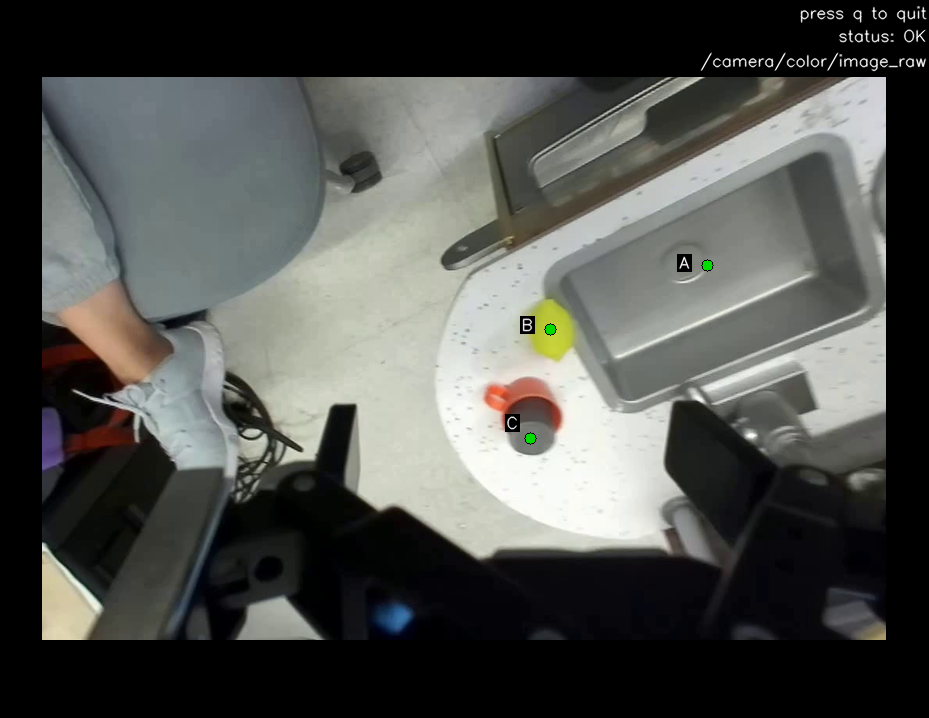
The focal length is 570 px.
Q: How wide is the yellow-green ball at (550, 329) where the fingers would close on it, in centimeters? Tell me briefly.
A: The yellow-green ball at (550, 329): about 4.9 centimeters.
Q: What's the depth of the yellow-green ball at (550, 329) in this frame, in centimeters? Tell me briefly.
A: 50.4 centimeters.
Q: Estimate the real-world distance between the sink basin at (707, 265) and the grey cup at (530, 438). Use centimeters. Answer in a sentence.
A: I get 24.9 centimeters.
